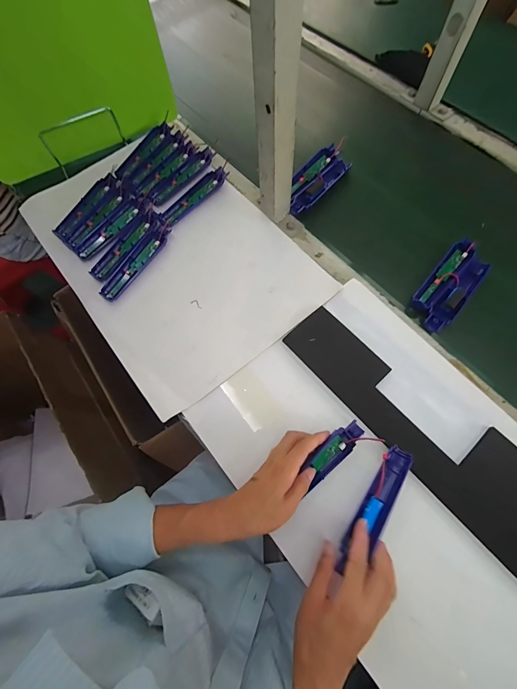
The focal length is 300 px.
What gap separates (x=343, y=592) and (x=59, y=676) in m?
0.27

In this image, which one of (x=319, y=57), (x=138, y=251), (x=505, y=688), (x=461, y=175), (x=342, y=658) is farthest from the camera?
(x=319, y=57)

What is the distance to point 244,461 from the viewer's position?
1.626 feet

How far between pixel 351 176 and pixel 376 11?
64.0 centimetres

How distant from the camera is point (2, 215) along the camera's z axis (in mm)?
792

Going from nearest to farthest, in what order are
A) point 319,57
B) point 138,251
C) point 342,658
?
1. point 342,658
2. point 138,251
3. point 319,57

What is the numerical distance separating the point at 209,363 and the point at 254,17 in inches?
16.64

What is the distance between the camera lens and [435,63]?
614mm

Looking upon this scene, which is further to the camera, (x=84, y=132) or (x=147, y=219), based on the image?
(x=84, y=132)

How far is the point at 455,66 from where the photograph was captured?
615 millimetres

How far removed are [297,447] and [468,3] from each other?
80.3 centimetres

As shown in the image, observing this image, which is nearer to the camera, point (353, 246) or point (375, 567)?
point (375, 567)

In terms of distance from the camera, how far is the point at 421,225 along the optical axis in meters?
0.62

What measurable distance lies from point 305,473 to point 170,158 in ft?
2.18

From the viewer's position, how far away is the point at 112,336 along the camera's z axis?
1.627 ft

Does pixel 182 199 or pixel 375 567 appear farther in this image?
pixel 182 199

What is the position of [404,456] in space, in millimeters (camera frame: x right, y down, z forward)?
(197, 151, 411)

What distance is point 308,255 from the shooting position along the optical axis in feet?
1.84

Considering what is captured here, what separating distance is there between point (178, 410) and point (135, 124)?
646 mm

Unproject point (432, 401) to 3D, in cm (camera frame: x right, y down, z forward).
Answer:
(26.4, 8.6, 46.1)

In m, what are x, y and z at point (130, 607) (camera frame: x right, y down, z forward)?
(-0.128, 0.264, 0.305)

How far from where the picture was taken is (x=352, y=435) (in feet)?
1.37

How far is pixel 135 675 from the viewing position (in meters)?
0.18
